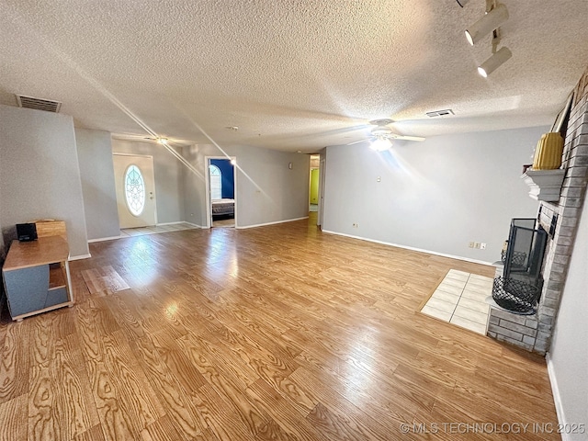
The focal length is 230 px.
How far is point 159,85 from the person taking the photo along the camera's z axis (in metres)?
2.32

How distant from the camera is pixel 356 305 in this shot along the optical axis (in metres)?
2.66

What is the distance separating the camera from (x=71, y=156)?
3.56 meters

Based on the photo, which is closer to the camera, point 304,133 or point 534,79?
point 534,79

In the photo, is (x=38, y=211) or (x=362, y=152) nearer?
(x=38, y=211)

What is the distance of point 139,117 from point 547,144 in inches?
191

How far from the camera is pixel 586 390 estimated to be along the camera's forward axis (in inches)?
44.6

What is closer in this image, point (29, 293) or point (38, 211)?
point (29, 293)

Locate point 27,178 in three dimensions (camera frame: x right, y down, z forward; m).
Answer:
(-3.70, -0.58, 3.23)

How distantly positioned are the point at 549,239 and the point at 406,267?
1.87 m

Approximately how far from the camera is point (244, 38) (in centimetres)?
155

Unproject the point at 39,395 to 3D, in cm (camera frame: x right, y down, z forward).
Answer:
(-162, 112, 148)

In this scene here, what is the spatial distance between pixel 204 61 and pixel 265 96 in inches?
32.4

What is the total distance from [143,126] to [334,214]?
14.9 feet

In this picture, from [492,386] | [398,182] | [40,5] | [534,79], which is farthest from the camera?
[398,182]

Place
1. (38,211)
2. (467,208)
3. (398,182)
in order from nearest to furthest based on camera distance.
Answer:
(38,211), (467,208), (398,182)

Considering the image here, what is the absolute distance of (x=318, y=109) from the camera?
2.97m

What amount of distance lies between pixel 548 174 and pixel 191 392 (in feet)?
10.4

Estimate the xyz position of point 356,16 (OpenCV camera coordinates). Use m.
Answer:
(0.36, -1.16, 1.32)

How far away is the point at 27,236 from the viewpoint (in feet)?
9.78

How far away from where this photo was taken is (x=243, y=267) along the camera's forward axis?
12.2 ft

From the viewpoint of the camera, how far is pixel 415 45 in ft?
5.17

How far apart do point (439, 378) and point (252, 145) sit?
6.10 metres
